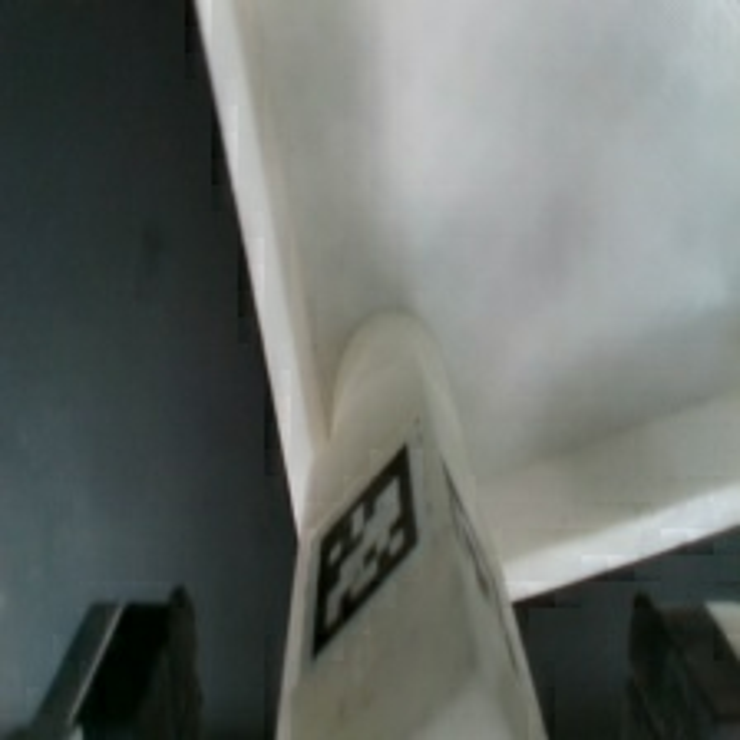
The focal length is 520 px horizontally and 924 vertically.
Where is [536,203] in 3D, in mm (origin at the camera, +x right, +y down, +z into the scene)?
(44, -24, 141)

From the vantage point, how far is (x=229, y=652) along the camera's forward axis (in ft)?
0.558

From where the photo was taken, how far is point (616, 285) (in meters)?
0.146

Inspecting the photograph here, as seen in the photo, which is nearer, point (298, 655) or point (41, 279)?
point (298, 655)

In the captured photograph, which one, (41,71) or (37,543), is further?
(37,543)

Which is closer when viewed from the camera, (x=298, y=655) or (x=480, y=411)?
(x=298, y=655)

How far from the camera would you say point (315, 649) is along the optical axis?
0.084m

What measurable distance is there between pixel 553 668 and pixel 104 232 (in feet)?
0.515

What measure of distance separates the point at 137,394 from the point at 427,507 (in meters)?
0.102

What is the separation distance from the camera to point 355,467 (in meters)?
0.111

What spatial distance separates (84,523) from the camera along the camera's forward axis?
6.26 inches

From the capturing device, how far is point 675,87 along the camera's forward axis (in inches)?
5.35

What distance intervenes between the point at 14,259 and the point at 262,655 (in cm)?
9.7

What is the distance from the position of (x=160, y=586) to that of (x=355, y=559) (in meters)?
0.099

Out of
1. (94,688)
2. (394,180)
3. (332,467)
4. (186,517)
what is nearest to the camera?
(94,688)

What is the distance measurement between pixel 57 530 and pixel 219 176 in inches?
3.21

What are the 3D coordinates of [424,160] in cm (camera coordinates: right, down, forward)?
(1.3, -3.0, 13.8)

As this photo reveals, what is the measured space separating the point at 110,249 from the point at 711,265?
166 mm

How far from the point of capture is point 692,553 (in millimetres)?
167

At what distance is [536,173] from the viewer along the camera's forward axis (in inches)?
5.49

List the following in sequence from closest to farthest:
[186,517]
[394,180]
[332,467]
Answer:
1. [332,467]
2. [394,180]
3. [186,517]

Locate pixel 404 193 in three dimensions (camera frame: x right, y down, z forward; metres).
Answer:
(0.008, -0.026, 0.139)

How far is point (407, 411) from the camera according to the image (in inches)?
4.29
